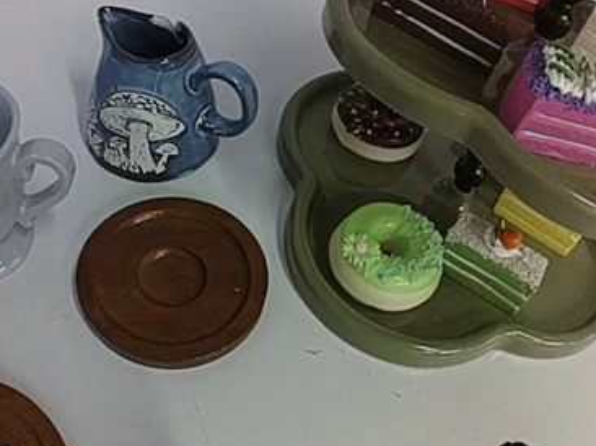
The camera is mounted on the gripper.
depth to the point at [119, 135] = 0.334 m
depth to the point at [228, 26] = 0.484 m
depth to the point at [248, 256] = 0.323 m
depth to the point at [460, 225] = 0.333 m
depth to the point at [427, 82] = 0.233 m
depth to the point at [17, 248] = 0.298 m
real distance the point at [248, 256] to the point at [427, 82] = 0.148 m
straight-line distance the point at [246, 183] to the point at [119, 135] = 0.090 m
